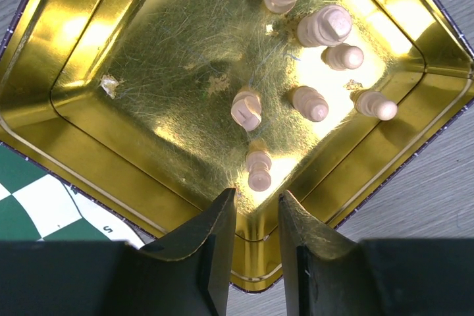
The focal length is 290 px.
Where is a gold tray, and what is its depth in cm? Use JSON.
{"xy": [122, 72], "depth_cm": 16.7}
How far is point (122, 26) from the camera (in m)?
0.16
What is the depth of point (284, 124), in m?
0.18
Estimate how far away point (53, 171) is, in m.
0.14
